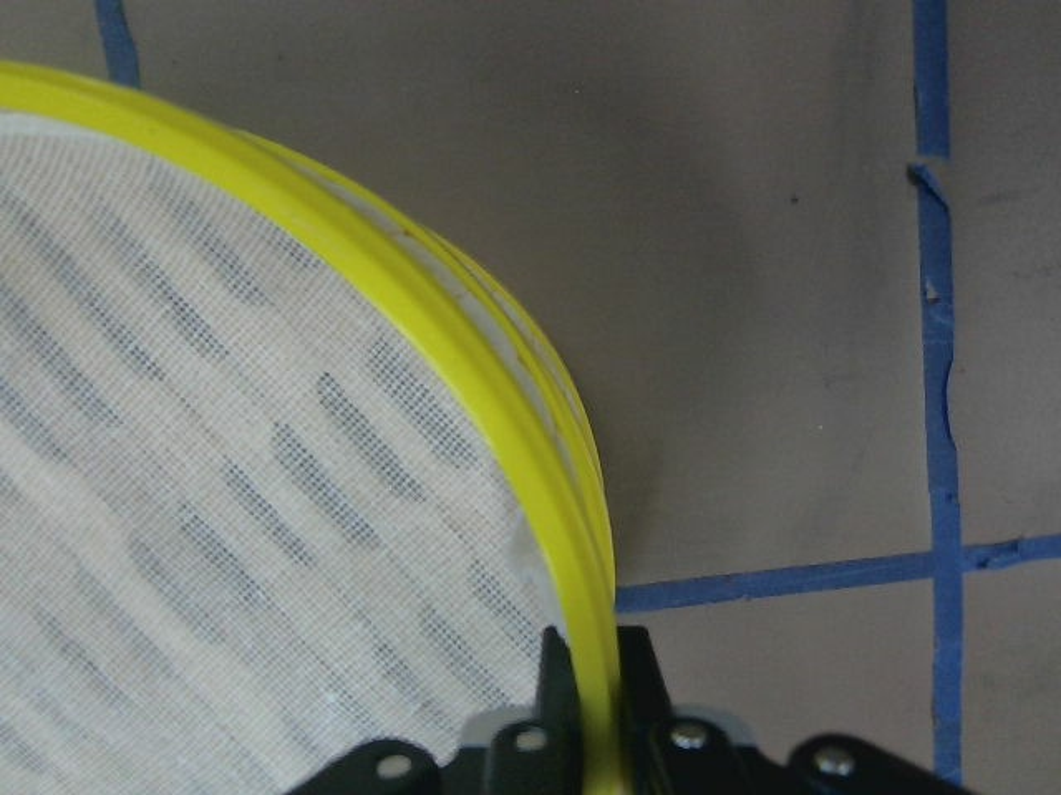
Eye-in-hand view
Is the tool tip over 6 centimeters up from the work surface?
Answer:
Yep
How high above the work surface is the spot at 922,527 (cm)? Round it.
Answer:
Its height is 0 centimeters.
